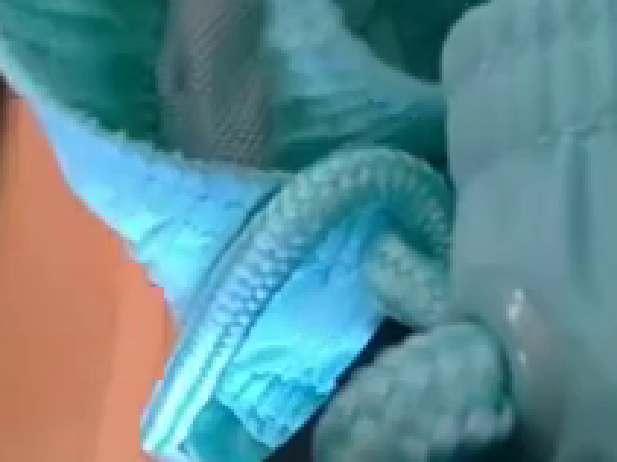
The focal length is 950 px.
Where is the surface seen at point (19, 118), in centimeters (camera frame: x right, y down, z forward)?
(-7.7, -3.1, 26.6)

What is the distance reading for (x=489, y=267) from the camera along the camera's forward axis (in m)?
0.073

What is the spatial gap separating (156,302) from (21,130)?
6.5 centimetres

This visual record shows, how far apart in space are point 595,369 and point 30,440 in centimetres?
20.4

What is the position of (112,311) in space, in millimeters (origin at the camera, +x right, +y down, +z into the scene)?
(-48, 19, 245)

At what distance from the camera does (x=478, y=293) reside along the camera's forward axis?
0.239 feet

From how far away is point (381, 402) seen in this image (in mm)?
70

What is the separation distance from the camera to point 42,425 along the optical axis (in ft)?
0.805

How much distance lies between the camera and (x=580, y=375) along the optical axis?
0.217 ft

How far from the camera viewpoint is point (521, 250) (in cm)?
7.1

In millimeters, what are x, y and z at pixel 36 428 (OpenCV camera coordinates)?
(-65, 48, 246)

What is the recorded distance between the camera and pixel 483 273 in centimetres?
7.3

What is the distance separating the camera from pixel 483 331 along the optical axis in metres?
0.074

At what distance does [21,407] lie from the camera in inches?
9.78
